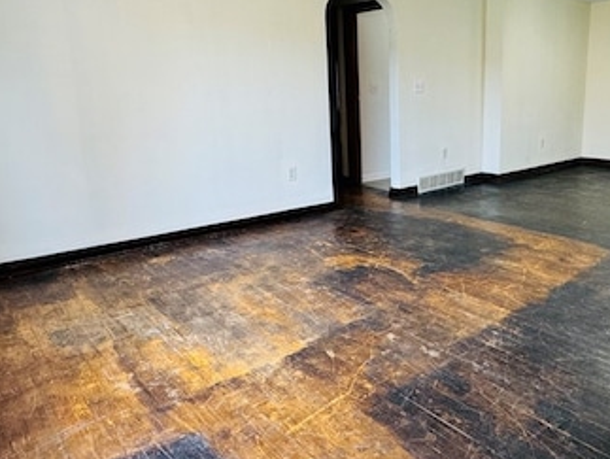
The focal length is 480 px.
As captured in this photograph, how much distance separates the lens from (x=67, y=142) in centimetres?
364

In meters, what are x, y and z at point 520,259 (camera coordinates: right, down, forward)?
(1.56, 0.22, 3.21)

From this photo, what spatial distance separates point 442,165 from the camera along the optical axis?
18.4ft

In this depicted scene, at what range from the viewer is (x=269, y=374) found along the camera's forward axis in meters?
2.22

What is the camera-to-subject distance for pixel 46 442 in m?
2.01

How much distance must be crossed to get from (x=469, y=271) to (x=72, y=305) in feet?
7.79

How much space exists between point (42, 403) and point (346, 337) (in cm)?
123

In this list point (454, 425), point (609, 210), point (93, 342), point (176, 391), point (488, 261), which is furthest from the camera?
point (609, 210)

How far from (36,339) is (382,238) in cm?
227

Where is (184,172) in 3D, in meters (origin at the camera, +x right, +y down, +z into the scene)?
(-0.89, -0.47, 4.11)

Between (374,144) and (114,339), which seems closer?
(114,339)

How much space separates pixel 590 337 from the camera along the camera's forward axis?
2153 millimetres

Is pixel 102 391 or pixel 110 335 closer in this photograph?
pixel 102 391

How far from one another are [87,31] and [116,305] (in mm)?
1850

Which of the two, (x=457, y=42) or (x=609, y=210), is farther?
(x=457, y=42)

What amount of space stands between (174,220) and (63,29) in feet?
4.93

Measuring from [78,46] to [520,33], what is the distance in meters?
4.79

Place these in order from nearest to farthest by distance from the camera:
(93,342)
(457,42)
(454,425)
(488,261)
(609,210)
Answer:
(454,425), (93,342), (488,261), (609,210), (457,42)

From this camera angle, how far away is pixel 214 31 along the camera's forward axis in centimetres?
395

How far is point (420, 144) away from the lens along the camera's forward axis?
5.33 metres

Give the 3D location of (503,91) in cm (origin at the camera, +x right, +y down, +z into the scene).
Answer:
(253, -177, 556)

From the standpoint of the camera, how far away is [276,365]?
2282 mm

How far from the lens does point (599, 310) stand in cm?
238
